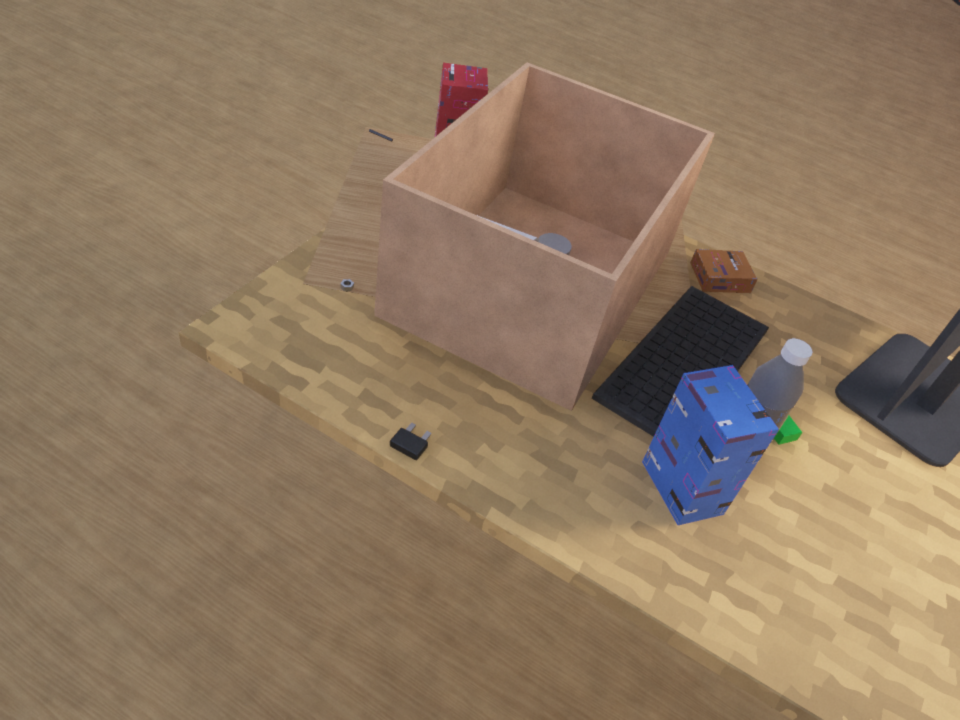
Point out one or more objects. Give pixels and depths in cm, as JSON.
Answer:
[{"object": "keyboard", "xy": [676, 352], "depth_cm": 111.9}]

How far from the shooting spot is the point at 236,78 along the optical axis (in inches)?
110.35

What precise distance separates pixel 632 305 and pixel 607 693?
76.2cm

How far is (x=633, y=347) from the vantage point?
3.738 feet

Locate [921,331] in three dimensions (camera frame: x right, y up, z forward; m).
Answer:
(1.289, 0.083, 2.360)

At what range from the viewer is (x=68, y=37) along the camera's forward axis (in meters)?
2.834

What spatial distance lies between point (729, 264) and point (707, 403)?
0.473 meters

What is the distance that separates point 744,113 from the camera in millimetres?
3164

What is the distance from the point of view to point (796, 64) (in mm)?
3561

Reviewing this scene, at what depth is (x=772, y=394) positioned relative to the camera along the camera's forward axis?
92.4 cm

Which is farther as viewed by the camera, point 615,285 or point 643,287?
point 643,287

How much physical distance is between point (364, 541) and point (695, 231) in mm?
1512

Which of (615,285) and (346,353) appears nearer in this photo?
(615,285)

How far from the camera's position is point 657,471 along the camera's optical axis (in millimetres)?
964

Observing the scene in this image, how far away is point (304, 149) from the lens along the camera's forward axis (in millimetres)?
2560

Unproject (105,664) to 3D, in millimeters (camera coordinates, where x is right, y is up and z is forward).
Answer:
(-644, -524, 1390)

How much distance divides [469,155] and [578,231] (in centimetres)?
25.1

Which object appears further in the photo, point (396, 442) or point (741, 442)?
point (396, 442)
